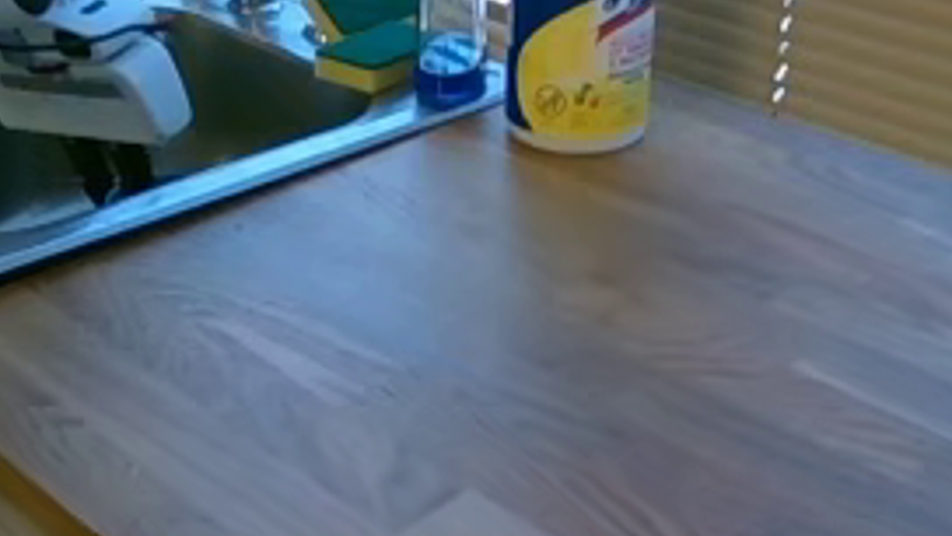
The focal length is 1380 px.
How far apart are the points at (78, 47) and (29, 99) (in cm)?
12.3
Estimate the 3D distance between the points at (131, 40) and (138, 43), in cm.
0.8
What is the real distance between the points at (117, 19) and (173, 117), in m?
0.082
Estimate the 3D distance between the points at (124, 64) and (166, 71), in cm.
3.4
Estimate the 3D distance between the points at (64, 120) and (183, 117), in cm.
11.4
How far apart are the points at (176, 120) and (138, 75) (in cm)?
4.7
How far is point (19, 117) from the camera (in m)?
1.134
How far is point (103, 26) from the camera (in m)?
1.013
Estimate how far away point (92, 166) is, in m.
1.135
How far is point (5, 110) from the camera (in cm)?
113.9
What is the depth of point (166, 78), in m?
1.041
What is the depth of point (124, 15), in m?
1.024
